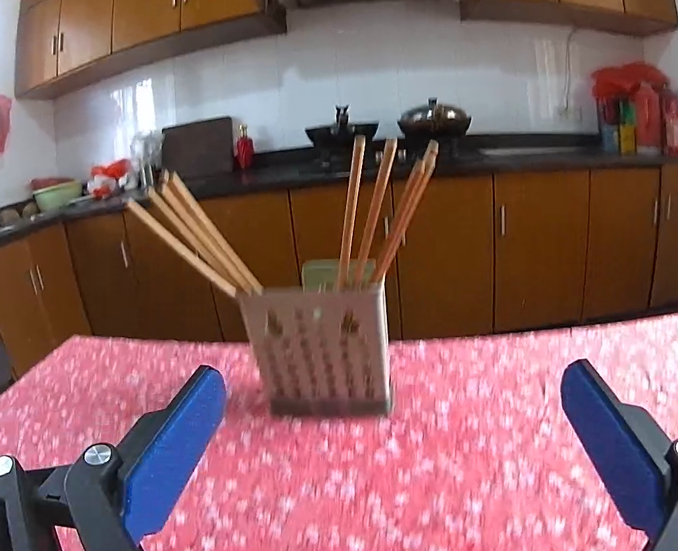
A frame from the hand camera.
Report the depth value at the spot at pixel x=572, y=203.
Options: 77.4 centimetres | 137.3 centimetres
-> 137.3 centimetres
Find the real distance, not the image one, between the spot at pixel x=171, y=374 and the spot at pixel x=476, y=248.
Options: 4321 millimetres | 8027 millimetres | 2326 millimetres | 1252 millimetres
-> 1252 millimetres
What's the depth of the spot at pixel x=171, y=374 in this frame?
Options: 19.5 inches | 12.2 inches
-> 19.5 inches
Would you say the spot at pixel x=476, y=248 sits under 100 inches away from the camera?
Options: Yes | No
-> Yes
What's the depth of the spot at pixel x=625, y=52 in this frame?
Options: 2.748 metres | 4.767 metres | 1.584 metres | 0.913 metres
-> 1.584 metres
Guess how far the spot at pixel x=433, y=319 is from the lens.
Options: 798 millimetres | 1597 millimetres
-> 1597 millimetres
